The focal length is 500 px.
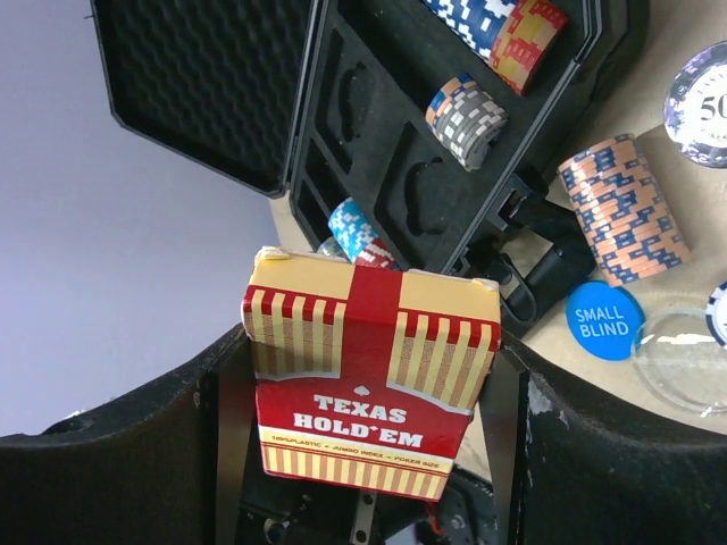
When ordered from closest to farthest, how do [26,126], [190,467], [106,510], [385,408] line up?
[106,510] → [190,467] → [385,408] → [26,126]

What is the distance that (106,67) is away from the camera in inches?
19.35

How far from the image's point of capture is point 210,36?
44.8 cm

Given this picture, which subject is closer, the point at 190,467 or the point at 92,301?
the point at 190,467

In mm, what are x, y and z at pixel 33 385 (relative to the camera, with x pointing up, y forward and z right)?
(-146, 638, -427)

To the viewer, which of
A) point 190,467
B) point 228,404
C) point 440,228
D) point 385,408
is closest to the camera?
point 190,467

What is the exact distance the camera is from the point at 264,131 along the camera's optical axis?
19.73 inches

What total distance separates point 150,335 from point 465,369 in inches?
26.24

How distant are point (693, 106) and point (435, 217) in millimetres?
204

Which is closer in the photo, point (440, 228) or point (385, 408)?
point (385, 408)

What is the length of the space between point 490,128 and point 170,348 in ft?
1.984

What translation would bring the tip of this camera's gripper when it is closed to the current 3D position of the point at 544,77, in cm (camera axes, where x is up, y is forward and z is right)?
(10.8, 7.7, 8.2)

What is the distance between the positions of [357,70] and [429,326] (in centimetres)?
31.5

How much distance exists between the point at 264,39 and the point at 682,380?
1.323 ft

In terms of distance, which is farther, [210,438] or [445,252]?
[445,252]

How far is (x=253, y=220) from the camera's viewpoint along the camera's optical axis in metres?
0.768

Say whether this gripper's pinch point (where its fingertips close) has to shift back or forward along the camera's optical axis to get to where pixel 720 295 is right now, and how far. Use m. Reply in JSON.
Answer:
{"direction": "forward", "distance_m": 0.073}

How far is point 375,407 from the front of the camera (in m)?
0.140

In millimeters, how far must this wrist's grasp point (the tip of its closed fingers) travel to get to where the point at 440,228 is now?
217

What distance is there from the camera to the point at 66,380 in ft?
2.148

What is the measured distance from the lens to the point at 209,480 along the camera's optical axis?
0.096 meters

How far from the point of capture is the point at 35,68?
0.639 meters

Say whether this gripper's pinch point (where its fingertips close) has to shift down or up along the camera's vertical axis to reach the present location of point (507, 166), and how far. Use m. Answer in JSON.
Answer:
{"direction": "up", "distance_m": 0.073}

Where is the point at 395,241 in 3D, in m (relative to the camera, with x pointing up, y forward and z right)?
(0.024, 0.379, 0.025)

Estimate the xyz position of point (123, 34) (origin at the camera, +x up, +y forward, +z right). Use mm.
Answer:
(226, 473, -228)

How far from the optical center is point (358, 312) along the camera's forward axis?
0.390ft

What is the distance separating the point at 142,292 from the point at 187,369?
653mm
